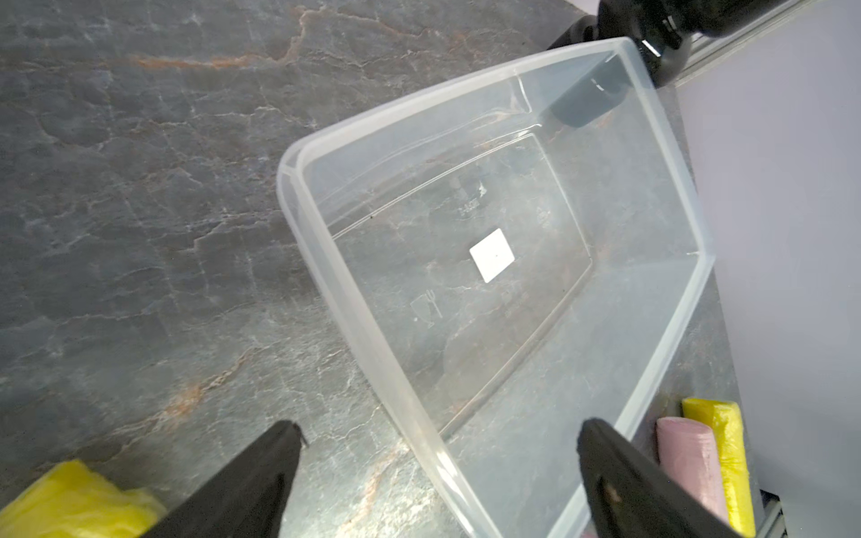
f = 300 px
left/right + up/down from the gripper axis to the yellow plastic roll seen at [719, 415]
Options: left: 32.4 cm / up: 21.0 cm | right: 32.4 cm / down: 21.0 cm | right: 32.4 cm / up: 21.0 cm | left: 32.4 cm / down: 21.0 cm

right: 32.4 cm / down: 21.0 cm

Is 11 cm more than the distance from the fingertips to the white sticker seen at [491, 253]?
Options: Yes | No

No

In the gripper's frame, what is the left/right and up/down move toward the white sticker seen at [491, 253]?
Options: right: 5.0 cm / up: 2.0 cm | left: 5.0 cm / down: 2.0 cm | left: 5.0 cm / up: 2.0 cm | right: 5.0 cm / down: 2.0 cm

right: 5.0 cm / down: 2.0 cm

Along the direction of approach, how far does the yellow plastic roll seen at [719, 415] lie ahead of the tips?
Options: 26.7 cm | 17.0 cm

17.0 cm

